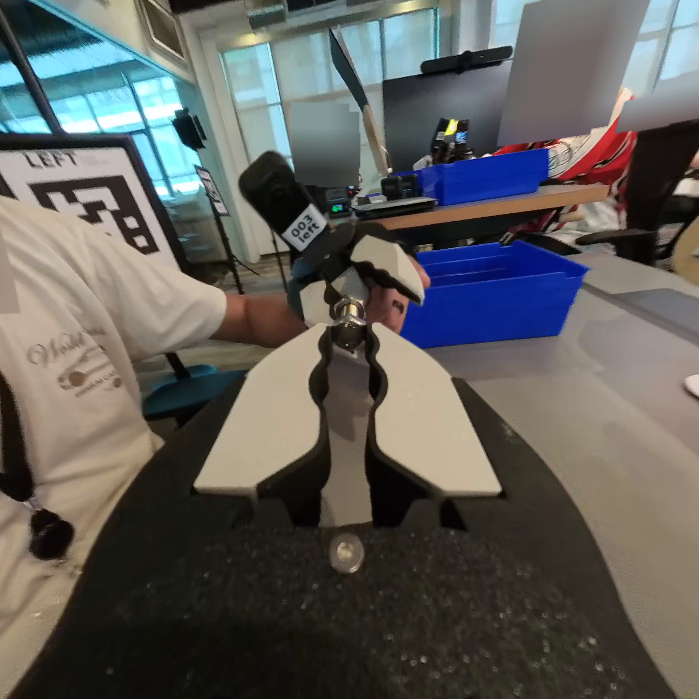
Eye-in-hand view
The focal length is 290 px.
Prompt: Of the two, the spot at pixel <125, 30> and the spot at pixel <276, 387>, which is closest to the camera?
Response: the spot at pixel <276, 387>

Prompt: Please report the distance between the lens and the grey table at pixel <567, 415>. Report lengths in inches. Roughly is fine.
Response: 12 in

Prompt: Ranking the nut at pixel <350, 320> and the empty blue bin at pixel <491, 295> by distance from the camera, which comes out farther?
Response: the empty blue bin

Prompt: Need the closer of the spot at pixel <488, 421> and the marker board at pixel <94, 204> to the camera.
Response: the spot at pixel <488, 421>

Prompt: Give the depth of the spot at pixel <318, 470> relative to the camera. Report lengths in inches. Roughly is fine.
Response: 3 in

Prompt: Less than 3 in between the lens and the spot at pixel <318, 631>? Return a boolean.
Response: true

